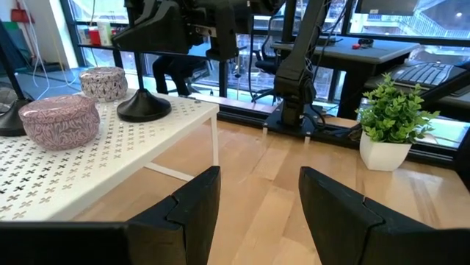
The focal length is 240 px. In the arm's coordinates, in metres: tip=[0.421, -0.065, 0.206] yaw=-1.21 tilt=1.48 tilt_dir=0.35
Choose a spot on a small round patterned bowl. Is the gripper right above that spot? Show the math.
Small round patterned bowl: pixel (59, 118)
Going straight down, the gripper lands: below the picture
Offset right in the picture ≈ -0.172 m
Offset up in the picture ≈ 0.112 m
Picture right, in the arm's axes = (cos(yaw), sin(yaw)) = (cos(-1.21), sin(-1.21)) = (0.353, -0.936)
Picture up, in the arm's axes = (-sin(yaw), cos(yaw)) = (0.936, 0.353)
Move = offset right * picture right + offset up * picture up = -0.172 * (0.353, -0.936) + 0.112 * (0.936, 0.353) = (0.044, 0.201) m
Target = tip + move = (0.421, -0.065) + (0.044, 0.201) = (0.465, 0.136) m
Distance to move = sqrt(0.044^2 + 0.201^2) = 0.206 m
Lined up (within 0.02 m)? 0.206 >= 0.02, so no
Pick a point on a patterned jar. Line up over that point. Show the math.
Patterned jar: pixel (103, 80)
Going straight down, the gripper lands: below the picture
Offset right in the picture ≈ -0.197 m
Offset up in the picture ≈ 0.244 m
Picture right, in the arm's axes = (cos(yaw), sin(yaw)) = (cos(-1.21), sin(-1.21)) = (0.353, -0.936)
Picture up, in the arm's axes = (-sin(yaw), cos(yaw)) = (0.936, 0.353)
Move = offset right * picture right + offset up * picture up = -0.197 * (0.353, -0.936) + 0.244 * (0.936, 0.353) = (0.159, 0.271) m
Target = tip + move = (0.421, -0.065) + (0.159, 0.271) = (0.580, 0.206) m
Distance to move = sqrt(0.159^2 + 0.271^2) = 0.314 m
Lined up before the move (within 0.02 m)? 0.314 >= 0.02, so no
